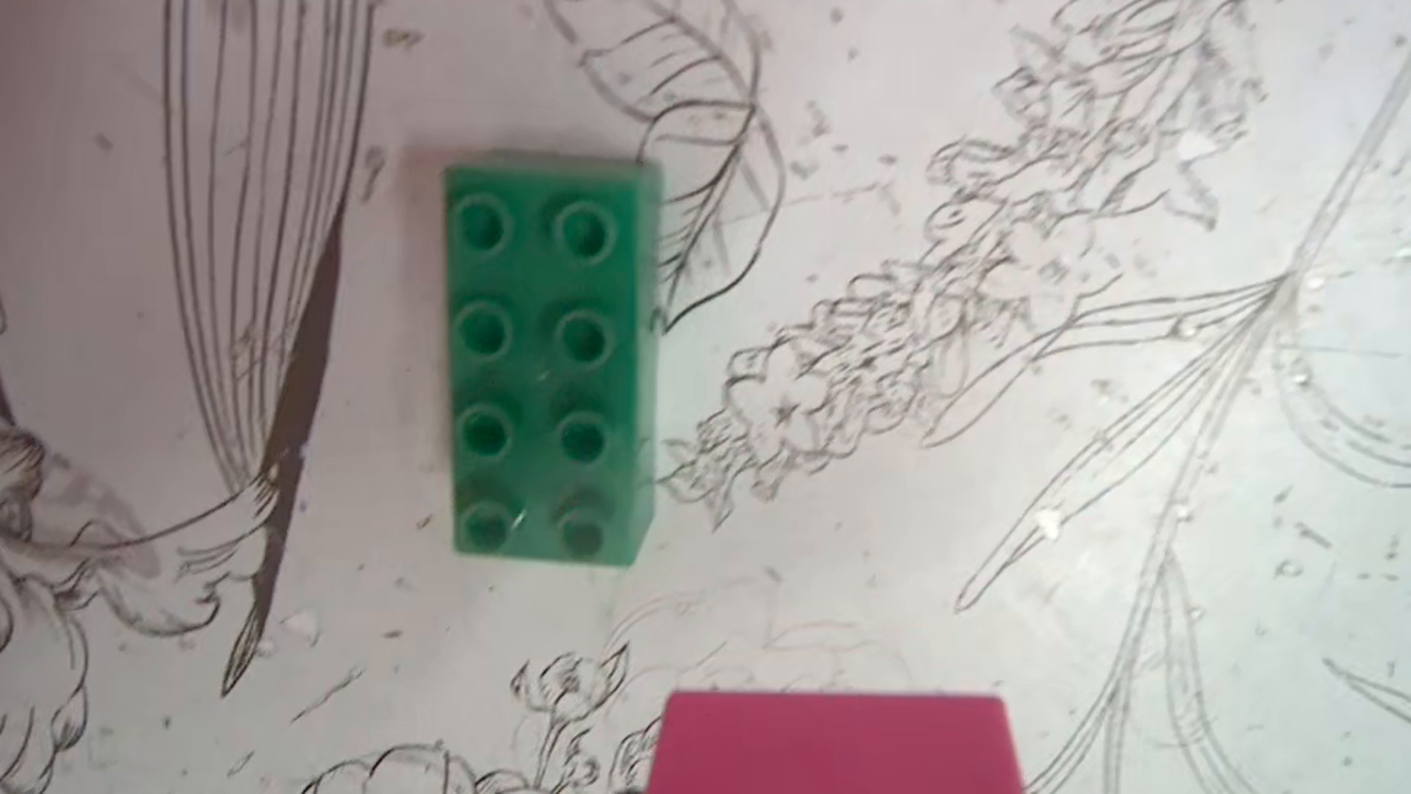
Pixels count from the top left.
Question: Would you mind estimating how wide the green lego brick is? [metres]
Answer: 0.033 m

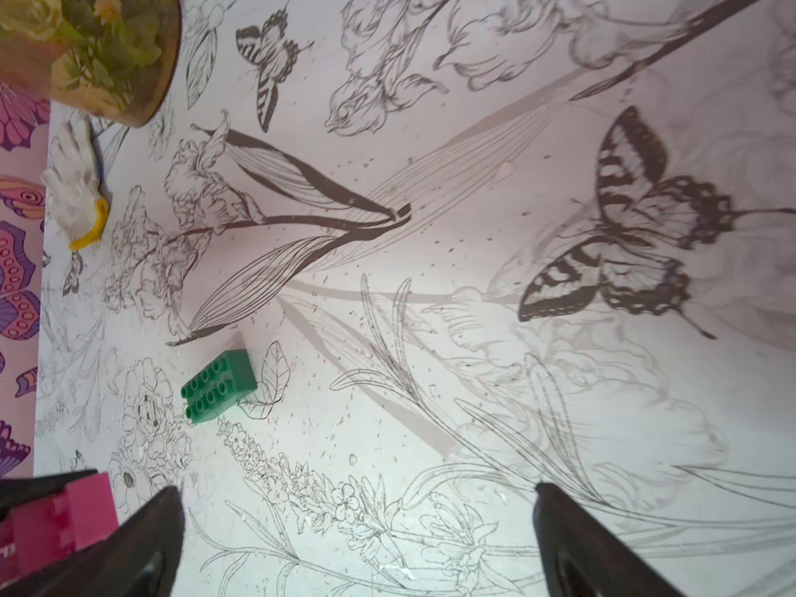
Question: Would you mind estimating how wide the green brick is? [metres]
Answer: 0.035 m

